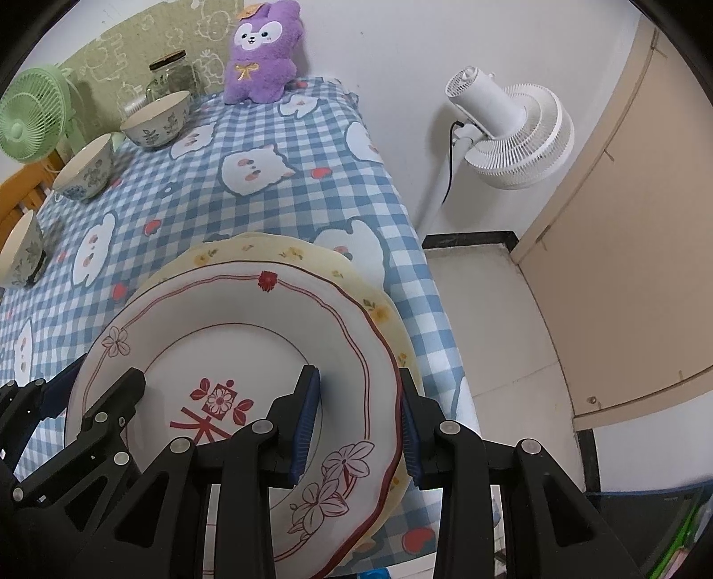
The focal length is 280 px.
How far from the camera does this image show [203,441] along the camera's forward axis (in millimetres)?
110

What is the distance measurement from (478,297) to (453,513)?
1.133m

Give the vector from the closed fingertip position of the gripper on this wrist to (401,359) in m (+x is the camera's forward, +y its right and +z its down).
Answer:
(0.012, 0.024, -0.008)

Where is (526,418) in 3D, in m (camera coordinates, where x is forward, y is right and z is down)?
(0.848, 0.669, 0.440)

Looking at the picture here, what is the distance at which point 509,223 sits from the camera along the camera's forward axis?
105.8 centimetres

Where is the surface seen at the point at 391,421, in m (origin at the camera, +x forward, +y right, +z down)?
(0.094, 0.014, 0.042)

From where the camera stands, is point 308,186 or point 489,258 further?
point 489,258

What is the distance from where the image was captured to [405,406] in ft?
0.304

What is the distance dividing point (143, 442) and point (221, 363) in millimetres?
70

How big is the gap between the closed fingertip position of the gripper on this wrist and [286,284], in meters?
0.062

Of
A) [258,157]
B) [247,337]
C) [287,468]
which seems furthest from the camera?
[258,157]

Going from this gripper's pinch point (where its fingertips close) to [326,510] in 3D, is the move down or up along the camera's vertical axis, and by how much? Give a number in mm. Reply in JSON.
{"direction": "down", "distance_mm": 39}

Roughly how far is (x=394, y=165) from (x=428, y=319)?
663mm

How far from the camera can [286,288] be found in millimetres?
142

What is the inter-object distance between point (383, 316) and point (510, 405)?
0.994m

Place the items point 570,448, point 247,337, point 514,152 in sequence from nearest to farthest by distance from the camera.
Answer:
point 247,337
point 514,152
point 570,448

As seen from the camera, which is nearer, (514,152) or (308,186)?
(308,186)

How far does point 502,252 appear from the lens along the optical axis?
3.862 feet

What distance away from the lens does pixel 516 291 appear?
108.8 centimetres

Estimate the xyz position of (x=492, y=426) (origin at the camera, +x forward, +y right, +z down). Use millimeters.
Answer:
(841, 503, 440)

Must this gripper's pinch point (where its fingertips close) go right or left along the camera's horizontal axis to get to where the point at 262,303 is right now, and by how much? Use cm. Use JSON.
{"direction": "left", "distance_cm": 5.2}

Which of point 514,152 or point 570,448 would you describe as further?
point 570,448

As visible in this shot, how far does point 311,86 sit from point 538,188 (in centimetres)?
92.8

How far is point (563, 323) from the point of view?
2.975 ft

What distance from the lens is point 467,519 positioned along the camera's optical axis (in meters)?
0.043

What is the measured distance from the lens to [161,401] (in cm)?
11.9

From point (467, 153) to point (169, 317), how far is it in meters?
0.620
